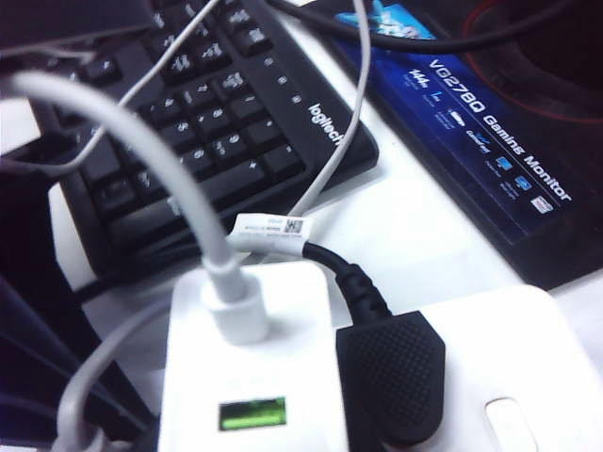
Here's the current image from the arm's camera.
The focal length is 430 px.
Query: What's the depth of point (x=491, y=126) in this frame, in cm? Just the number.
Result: 23.8
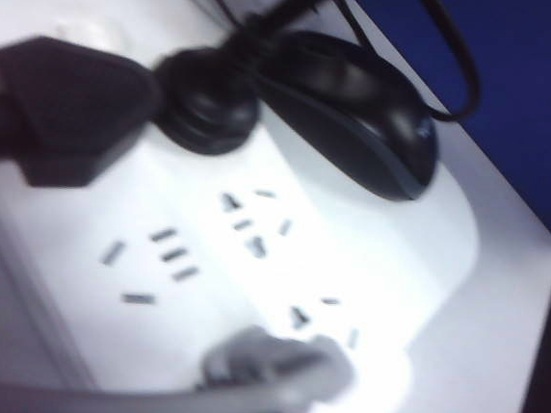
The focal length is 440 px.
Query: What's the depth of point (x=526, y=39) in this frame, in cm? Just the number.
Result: 35.3
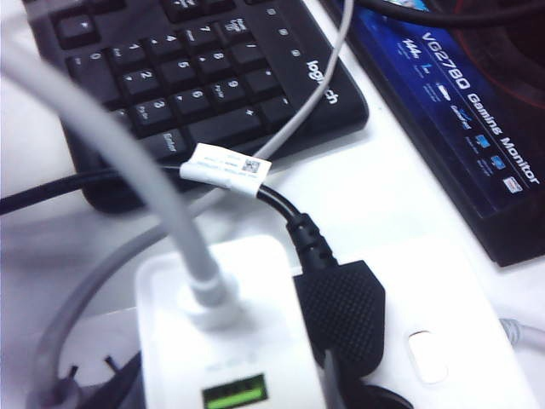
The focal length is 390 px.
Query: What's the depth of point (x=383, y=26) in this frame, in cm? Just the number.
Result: 24.5
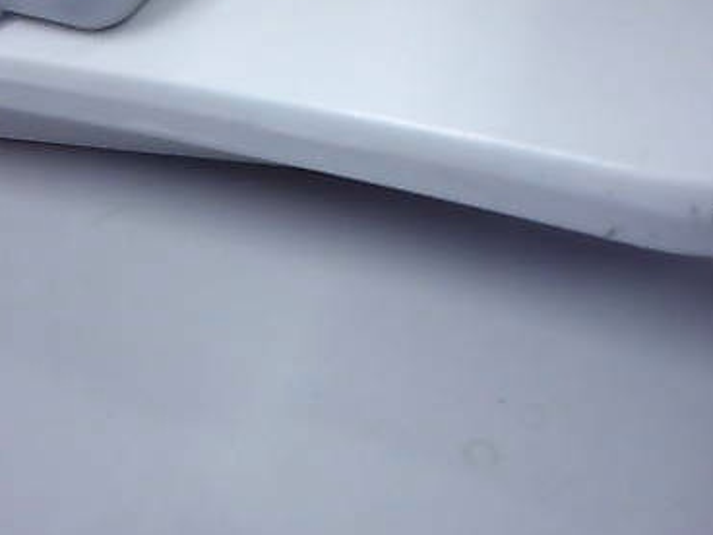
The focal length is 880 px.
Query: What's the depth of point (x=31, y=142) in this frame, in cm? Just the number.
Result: 24.2
